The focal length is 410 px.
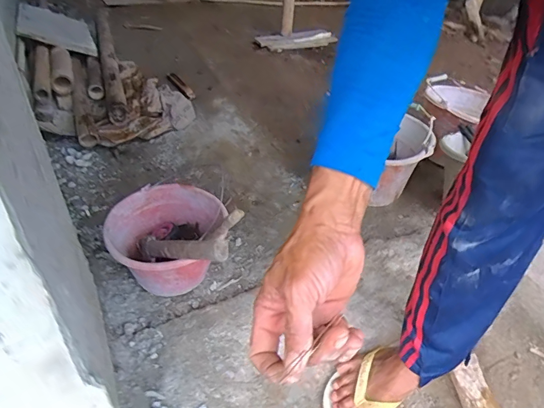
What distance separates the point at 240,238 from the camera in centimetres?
105.3

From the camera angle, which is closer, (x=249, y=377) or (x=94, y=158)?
(x=249, y=377)

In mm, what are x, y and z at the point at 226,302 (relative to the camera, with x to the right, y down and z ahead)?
(-97, 209, 873)

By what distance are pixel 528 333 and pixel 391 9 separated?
79.3cm

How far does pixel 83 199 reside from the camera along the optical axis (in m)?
1.185

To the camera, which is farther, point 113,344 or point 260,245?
point 260,245

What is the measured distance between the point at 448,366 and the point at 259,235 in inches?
21.49

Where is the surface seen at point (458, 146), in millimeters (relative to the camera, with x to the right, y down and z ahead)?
(498, -155, 1093)

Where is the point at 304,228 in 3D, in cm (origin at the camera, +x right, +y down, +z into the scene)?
(2.7, 2.0, 33.3)

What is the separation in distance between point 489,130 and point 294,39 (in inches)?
71.52

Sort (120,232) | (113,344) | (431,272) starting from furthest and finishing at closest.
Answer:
(120,232)
(113,344)
(431,272)

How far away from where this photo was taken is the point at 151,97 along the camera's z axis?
4.942 ft

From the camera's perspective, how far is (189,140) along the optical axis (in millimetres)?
1382

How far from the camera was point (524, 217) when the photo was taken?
0.475 metres

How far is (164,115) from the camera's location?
57.35 inches

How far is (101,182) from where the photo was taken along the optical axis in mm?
1251

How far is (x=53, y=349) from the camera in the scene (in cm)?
36.6

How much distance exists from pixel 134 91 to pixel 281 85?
604 mm

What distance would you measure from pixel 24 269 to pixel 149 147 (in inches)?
45.25

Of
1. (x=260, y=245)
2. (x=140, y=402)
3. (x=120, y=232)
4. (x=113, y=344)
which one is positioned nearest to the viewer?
(x=140, y=402)

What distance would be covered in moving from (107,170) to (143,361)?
72.9 centimetres

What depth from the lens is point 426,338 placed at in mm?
642

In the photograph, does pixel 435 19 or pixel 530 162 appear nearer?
pixel 435 19
